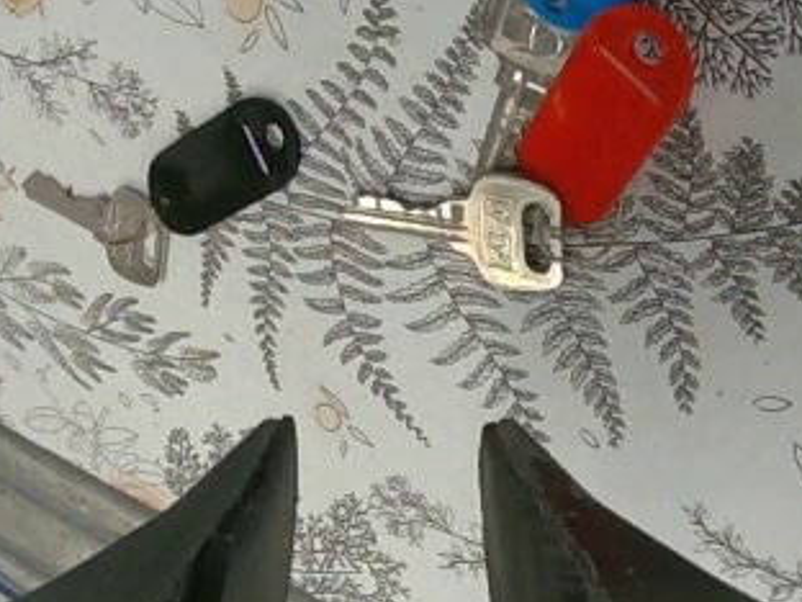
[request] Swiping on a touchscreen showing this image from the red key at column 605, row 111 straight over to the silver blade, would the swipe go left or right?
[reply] left
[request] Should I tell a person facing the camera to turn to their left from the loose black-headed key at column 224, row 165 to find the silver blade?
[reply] yes
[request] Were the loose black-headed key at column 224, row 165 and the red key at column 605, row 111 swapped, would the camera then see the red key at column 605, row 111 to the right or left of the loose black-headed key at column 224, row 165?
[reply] left
